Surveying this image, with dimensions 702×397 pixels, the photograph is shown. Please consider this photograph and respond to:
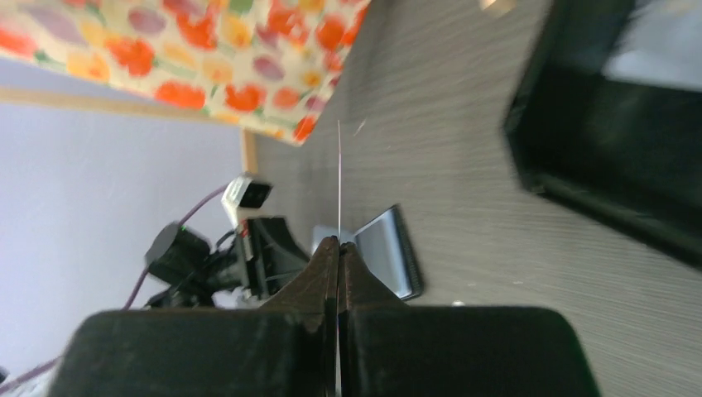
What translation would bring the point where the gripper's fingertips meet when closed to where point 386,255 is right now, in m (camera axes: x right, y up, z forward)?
(0.049, -0.042, 0.265)

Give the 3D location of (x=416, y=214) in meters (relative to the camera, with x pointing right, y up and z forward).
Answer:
(0.073, -0.012, 0.372)

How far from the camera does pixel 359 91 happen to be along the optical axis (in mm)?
443

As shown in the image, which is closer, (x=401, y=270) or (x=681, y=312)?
(x=681, y=312)

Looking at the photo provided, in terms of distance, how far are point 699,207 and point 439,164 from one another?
0.187m

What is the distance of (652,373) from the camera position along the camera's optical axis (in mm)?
212

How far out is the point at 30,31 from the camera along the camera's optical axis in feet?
0.807

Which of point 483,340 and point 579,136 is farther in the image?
point 579,136

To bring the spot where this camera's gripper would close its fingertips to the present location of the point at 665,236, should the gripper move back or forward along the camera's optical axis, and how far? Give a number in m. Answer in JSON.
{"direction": "forward", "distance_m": 0.031}

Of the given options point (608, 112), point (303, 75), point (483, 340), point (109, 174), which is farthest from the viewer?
point (109, 174)

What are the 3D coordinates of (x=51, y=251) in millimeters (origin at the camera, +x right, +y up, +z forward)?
(-556, -91, 668)

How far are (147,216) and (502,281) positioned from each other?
28.18 inches

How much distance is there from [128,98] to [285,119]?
1.720ft

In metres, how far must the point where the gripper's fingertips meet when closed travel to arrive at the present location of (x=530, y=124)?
0.145

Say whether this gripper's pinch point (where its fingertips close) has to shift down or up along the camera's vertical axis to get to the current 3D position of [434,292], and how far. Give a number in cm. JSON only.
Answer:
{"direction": "down", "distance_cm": 7.1}

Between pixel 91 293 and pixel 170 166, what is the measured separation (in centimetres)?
29.6

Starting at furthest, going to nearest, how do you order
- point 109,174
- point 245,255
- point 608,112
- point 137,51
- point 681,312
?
1. point 109,174
2. point 245,255
3. point 137,51
4. point 608,112
5. point 681,312

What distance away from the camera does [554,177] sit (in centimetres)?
22.3

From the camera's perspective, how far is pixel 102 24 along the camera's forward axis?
0.260 metres

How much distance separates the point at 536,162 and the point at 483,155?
0.075m

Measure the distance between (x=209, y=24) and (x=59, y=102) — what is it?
552mm

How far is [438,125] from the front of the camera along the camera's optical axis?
13.43 inches

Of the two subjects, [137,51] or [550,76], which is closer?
[550,76]

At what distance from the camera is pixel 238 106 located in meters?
0.339

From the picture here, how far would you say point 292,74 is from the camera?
34.2 cm

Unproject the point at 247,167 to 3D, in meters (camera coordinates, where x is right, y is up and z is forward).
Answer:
(-0.211, 0.076, 0.767)

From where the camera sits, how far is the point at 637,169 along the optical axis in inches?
8.28
